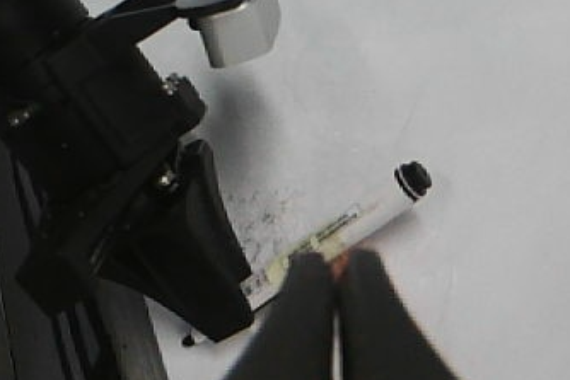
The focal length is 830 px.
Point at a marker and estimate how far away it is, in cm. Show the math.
Position in the image: (393, 200)
Endpoints: (249, 302), (426, 171)
Size in the image = sqrt((426 - 249)^2 + (302 - 171)^2) = 220 px
Actual size ≈ 9.6 cm
Depth = focal length * actual size / size in the image = 830 * 9.6 / 220 = 36.2 cm
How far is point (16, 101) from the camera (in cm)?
30.0
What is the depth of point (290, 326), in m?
0.092
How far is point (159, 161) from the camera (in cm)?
32.3
